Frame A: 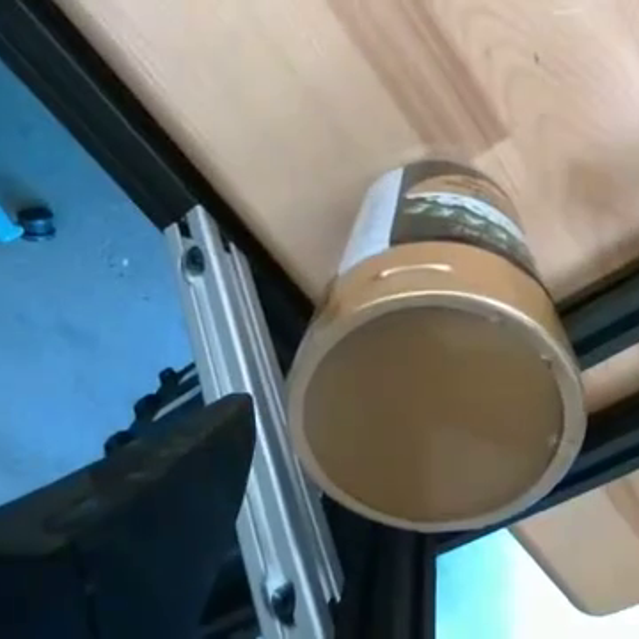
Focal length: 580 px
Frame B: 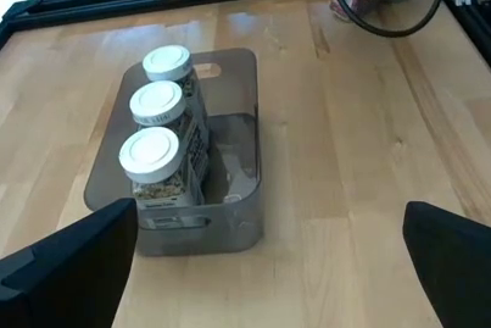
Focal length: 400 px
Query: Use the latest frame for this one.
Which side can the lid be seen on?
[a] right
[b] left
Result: [b]
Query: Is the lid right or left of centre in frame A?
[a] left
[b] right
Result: [b]
